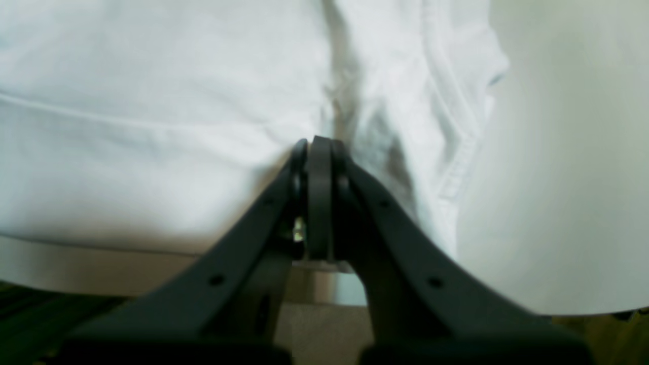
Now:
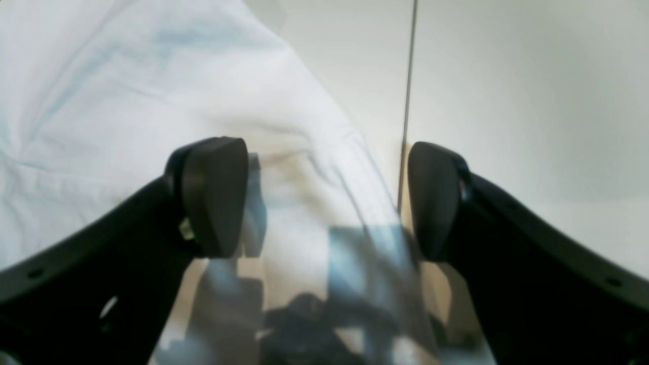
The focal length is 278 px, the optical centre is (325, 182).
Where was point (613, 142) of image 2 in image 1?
out of view
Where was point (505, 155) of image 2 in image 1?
out of view
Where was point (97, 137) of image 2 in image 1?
out of view
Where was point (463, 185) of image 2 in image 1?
on the gripper
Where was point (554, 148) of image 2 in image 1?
out of view
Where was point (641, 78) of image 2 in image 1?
out of view
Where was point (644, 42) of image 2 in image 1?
out of view
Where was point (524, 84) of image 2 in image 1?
out of view
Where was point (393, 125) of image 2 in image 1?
out of view
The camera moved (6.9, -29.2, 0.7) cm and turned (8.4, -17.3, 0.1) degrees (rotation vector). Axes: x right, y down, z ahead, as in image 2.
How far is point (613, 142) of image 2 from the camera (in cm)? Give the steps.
In image 1: out of view, so can't triangulate
Estimated depth ≈ 10.9 cm
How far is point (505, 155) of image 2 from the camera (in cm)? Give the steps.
In image 1: out of view, so can't triangulate
Estimated depth ≈ 11.5 cm
